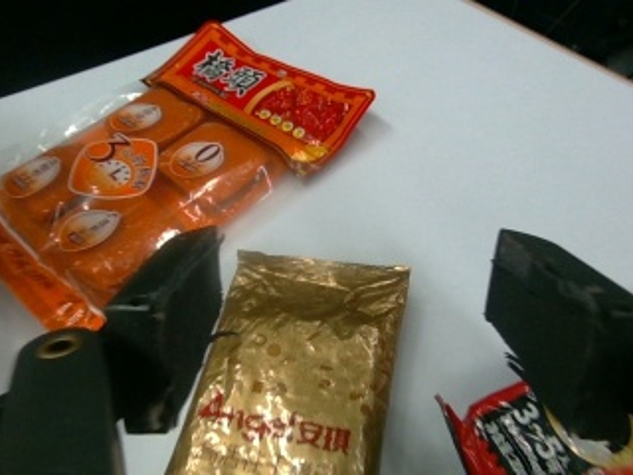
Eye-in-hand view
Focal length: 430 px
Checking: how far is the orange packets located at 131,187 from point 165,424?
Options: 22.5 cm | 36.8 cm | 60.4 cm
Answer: 22.5 cm
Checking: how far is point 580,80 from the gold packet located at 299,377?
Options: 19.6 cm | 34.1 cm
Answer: 34.1 cm
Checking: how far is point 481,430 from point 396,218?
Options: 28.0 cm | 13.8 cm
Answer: 13.8 cm
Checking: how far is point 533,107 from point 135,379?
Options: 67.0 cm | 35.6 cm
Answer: 35.6 cm
